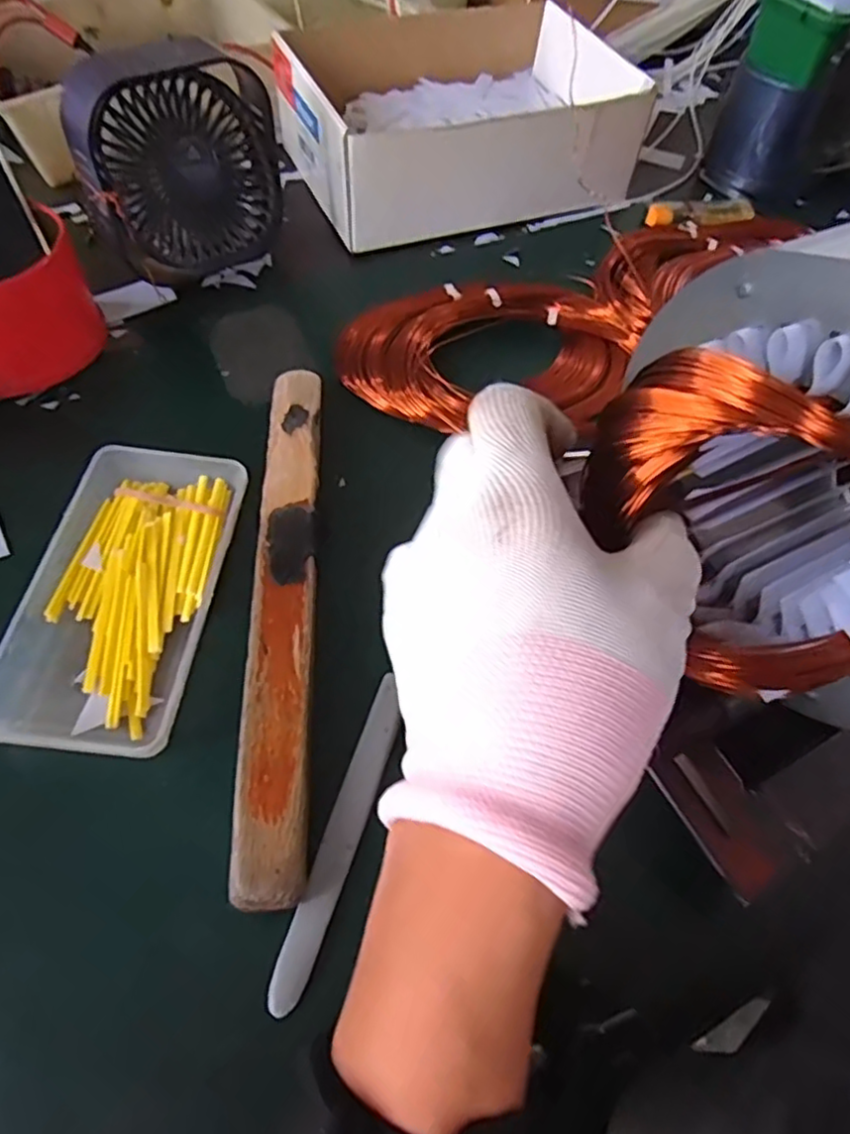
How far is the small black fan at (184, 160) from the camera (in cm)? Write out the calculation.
Edges: (170, 38), (170, 283)
Actual span ≈ 15.3 cm
Span in the image = 283 − 38 = 245 px
Focal length ≈ 650 px
Depth = focal length × actual span ÷ span in the image = 650 × 15.3 ÷ 245 = 40.6 cm
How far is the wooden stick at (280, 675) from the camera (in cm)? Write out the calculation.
Edges: (287, 371), (266, 910)
Actual span ≈ 25.2 cm
Span in the image = √((287 − 266)² + (910 − 371)²) = 539 px
Depth = focal length × actual span ÷ span in the image = 650 × 25.2 ÷ 539 = 30.4 cm
